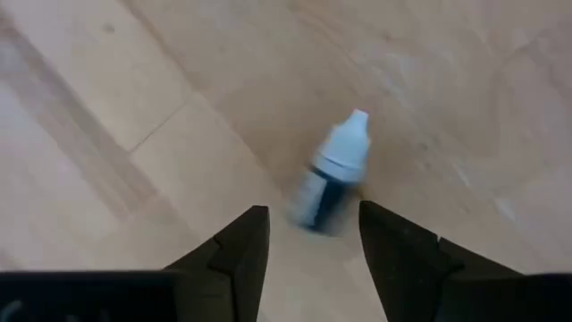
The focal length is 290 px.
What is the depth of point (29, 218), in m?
0.140
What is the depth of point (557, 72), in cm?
9.7
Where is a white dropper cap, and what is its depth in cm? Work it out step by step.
Position in the image: (340, 160)
Opposite edges: (334, 177), (366, 113)
Apparent span = sqrt((366 - 334)^2 + (177 - 113)^2) = 72 px
True span: about 2.7 cm
Distance from the camera = focal length * true span / apparent span = 290 * 2.7 / 72 = 10.9 cm
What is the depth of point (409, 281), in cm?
7.1
